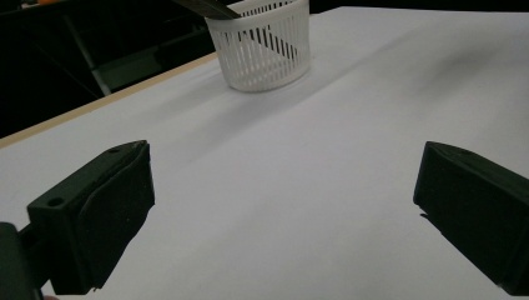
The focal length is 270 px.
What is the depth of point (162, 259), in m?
0.183
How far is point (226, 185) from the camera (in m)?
0.231
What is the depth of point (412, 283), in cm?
14.9
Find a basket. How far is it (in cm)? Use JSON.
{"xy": [260, 40], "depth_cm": 31.6}
